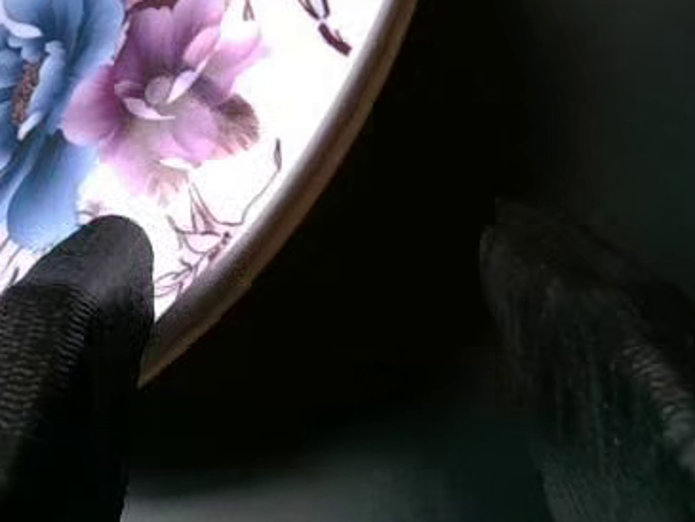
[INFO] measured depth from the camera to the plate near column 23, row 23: 17.5 centimeters
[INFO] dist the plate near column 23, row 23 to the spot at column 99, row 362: 13.5 centimeters
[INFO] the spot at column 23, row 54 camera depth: 17.2 centimeters
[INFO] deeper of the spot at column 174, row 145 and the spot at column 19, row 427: The spot at column 174, row 145
